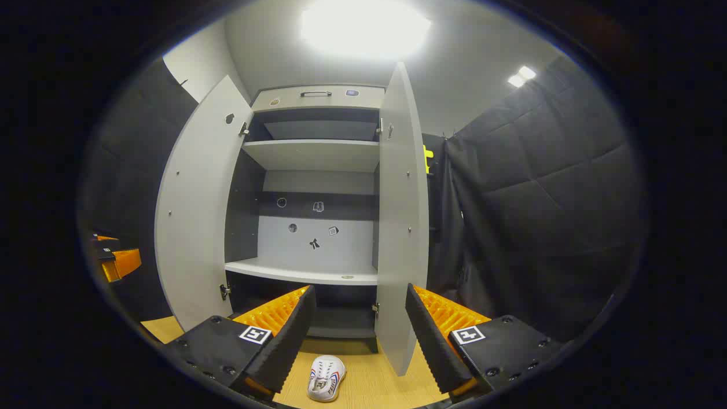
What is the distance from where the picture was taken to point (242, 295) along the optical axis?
0.456 m

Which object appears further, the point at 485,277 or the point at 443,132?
the point at 443,132

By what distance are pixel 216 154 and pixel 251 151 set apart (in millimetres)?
186

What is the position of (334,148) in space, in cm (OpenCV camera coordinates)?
(-9.1, -20.4, 56.1)

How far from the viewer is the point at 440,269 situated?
3.267ft

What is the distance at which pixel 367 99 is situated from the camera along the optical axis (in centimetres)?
55.7

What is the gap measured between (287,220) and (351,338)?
0.550 meters

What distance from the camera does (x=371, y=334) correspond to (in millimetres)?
392

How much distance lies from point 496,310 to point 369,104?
123.1 centimetres

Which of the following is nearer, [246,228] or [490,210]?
[246,228]

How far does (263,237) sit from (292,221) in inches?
5.90

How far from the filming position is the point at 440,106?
1.251 metres

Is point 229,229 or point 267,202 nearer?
point 229,229

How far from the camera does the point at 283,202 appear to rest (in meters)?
0.716

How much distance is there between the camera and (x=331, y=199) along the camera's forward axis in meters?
0.745

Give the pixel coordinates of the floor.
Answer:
(373, 384)

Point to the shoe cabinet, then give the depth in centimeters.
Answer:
(314, 170), 75.9 centimeters

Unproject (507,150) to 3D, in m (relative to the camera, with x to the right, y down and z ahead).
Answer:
(0.726, -0.318, 0.680)

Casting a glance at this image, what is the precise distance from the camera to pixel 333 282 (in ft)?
1.387
